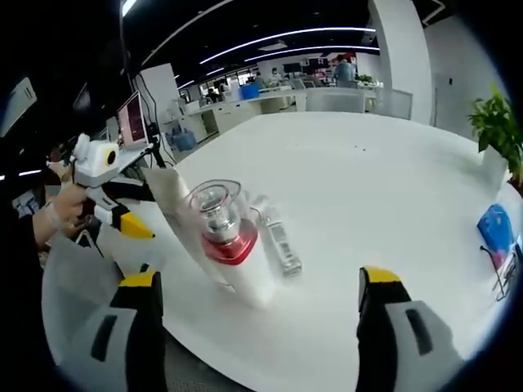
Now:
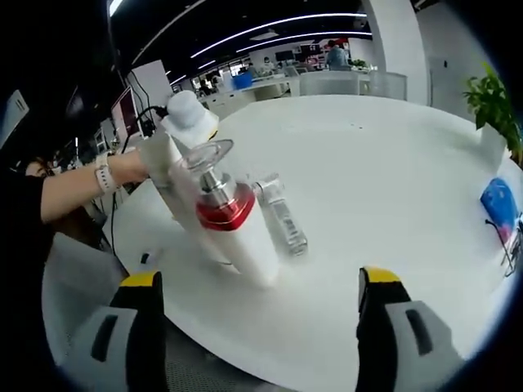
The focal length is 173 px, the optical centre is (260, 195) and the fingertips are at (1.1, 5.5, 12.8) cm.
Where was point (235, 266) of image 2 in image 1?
[234, 288]
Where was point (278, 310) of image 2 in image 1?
[273, 329]
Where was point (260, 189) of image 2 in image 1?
[258, 213]
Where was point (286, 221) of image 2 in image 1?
[282, 245]
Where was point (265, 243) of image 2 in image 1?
[263, 271]
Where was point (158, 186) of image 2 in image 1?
[163, 212]
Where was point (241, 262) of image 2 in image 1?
[240, 286]
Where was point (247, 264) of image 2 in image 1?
[246, 288]
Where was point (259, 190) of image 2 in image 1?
[257, 215]
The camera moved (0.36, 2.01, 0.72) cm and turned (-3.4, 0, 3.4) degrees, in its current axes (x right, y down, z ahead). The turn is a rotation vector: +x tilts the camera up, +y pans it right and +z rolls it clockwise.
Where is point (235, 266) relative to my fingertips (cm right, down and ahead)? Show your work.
Match in image 1: (234, 288)
Lens distortion: too large to triangulate
Depth by eye ≈ 15.6 cm
Right of the camera ≈ -2.4 cm
Down from the camera ≈ 6.9 cm
From the fingertips = (right, down, depth) - fingertips = (-2.4, 6.9, 15.6) - (1.1, 5.5, 12.8) = (-3.5, 1.4, 2.8) cm
Between the fingers? no
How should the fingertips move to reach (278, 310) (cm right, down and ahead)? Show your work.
Match in image 1: (273, 329)
Lens distortion: too large to triangulate
Depth by eye ≈ 15.9 cm
Right of the camera ≈ 2.0 cm
Down from the camera ≈ 12.8 cm
From the fingertips = (right, down, depth) - fingertips = (2.0, 12.8, 15.9) - (1.1, 5.5, 12.8) = (0.9, 7.3, 3.1) cm
Between the fingers? no
